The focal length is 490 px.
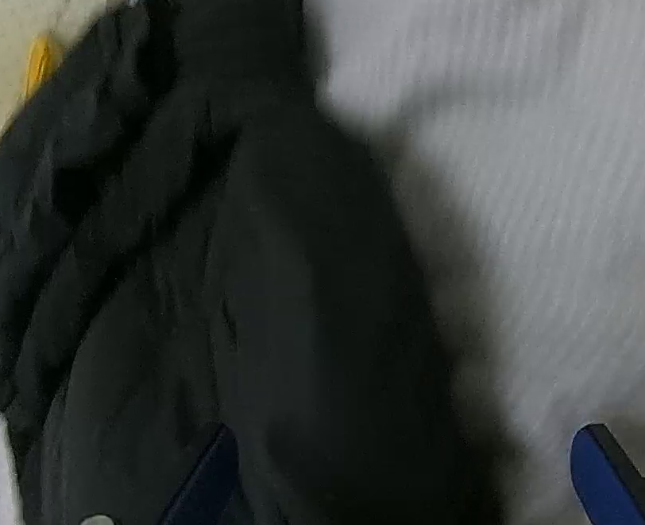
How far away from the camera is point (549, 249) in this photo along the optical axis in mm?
125

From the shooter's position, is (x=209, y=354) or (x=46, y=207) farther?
(x=46, y=207)

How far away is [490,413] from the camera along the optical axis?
13.3 cm

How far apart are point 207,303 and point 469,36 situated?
0.138m

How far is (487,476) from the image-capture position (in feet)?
0.419

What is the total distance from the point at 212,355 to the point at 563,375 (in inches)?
4.58

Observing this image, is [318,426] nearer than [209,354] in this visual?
Yes

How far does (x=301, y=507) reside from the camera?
11.2 cm

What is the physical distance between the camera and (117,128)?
23.3 cm

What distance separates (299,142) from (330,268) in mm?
59

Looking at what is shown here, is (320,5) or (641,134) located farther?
(320,5)

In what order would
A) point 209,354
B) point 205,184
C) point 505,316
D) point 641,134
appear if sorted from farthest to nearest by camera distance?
point 205,184 → point 209,354 → point 505,316 → point 641,134

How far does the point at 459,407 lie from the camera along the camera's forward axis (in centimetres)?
14.1

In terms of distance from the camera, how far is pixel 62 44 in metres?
0.995

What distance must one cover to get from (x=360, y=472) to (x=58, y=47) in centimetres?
123.5

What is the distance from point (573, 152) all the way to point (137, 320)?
18.6 centimetres

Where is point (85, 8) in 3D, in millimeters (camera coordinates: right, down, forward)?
(-582, -597, 942)

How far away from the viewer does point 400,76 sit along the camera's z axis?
0.609 ft

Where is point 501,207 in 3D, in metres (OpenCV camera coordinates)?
(0.054, -0.017, 0.141)

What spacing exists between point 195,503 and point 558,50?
160mm

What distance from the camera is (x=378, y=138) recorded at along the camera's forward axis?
190 millimetres

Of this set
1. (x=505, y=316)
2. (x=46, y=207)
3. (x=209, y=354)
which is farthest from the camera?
(x=46, y=207)

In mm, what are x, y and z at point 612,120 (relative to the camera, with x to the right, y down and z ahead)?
(80, -42, 117)
